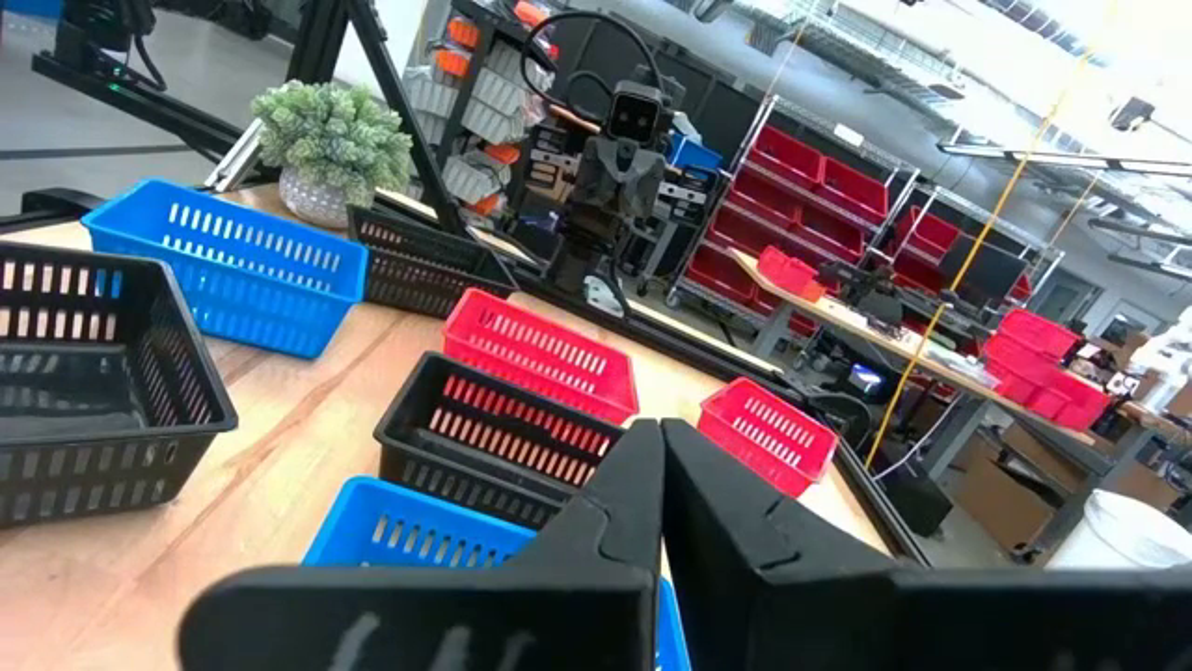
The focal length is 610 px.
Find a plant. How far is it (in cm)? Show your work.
Location: (332, 136)
Edges: (327, 183), (334, 86)
Size in pixels = sqrt((334 - 327)^2 + (183 - 86)^2) = 97 px
Physical size ≈ 9.5 cm
Distance from the camera = focal length * physical size / size in pixels = 610 * 9.5 / 97 = 59.7 cm
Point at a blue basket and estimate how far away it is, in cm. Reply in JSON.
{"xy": [237, 243], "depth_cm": 44.8}
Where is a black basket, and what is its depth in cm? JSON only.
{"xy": [118, 410], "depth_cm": 29.5}
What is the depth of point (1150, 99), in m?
3.48
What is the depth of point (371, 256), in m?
0.50
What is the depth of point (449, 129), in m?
2.56
